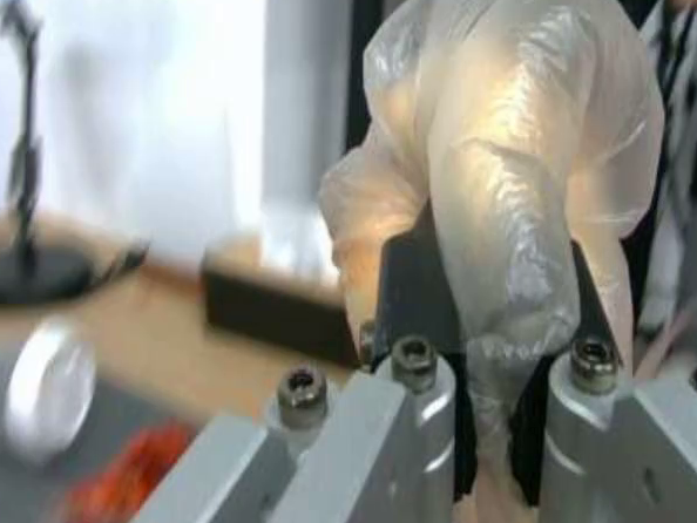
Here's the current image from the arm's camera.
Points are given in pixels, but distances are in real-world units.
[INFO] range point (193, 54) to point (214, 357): 0.332 metres
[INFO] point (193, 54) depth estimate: 0.842 metres
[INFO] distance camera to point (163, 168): 0.868 metres
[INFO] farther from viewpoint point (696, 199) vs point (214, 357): point (696, 199)
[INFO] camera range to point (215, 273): 0.763 metres
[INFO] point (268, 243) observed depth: 0.783 metres
